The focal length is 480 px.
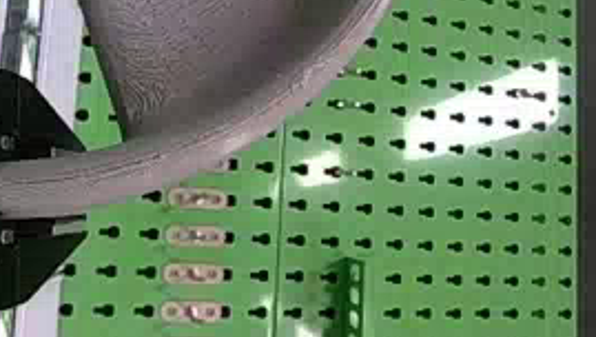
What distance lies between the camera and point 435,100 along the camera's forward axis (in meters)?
0.74

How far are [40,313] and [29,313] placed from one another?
0.05 meters

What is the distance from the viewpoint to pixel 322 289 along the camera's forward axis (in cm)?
66.5

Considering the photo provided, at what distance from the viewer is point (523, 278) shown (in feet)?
2.46

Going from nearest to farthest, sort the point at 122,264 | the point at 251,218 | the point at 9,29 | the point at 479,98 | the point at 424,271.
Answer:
the point at 9,29, the point at 122,264, the point at 251,218, the point at 424,271, the point at 479,98

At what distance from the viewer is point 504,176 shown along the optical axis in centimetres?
76.0

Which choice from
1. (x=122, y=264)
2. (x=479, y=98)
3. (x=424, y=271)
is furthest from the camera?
(x=479, y=98)

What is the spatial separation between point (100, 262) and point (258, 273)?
208 mm

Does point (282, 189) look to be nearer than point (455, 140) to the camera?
Yes

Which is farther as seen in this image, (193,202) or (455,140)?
(455,140)

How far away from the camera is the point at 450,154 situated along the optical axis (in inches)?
29.15

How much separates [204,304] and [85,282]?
15.4cm

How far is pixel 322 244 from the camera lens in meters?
0.67

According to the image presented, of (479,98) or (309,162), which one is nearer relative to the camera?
(309,162)

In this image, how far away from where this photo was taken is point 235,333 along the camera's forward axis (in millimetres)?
627

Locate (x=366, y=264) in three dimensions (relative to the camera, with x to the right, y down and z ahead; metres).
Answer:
(0.087, 0.123, 0.608)

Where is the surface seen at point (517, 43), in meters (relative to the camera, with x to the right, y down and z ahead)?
(0.353, -0.201, 0.793)

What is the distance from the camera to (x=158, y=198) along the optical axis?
627 millimetres

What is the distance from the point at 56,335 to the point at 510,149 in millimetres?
704

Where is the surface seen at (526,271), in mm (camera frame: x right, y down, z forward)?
(355, 161, 752)

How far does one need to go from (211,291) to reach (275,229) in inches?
4.71

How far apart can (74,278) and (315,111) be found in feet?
1.28

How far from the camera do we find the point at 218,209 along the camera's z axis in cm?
64.0
